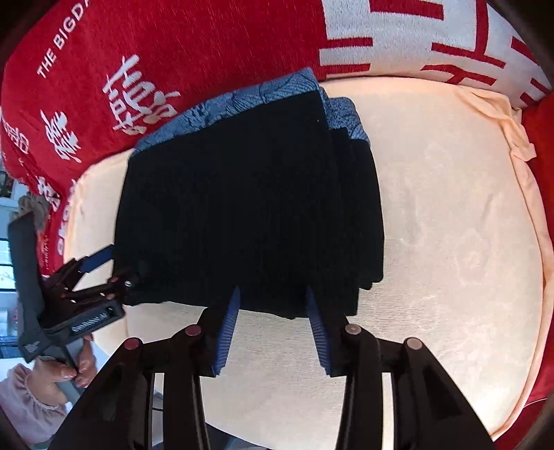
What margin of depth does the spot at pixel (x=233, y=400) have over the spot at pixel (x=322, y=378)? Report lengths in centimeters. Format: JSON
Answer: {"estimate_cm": 3.1}
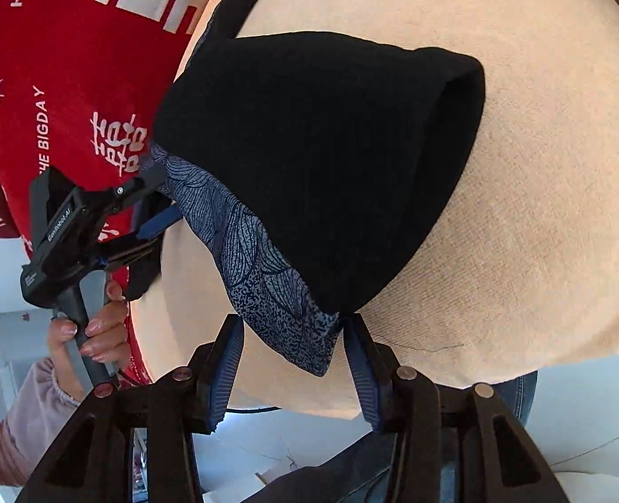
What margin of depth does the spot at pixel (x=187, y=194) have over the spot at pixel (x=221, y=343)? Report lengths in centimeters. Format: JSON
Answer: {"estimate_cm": 11.1}
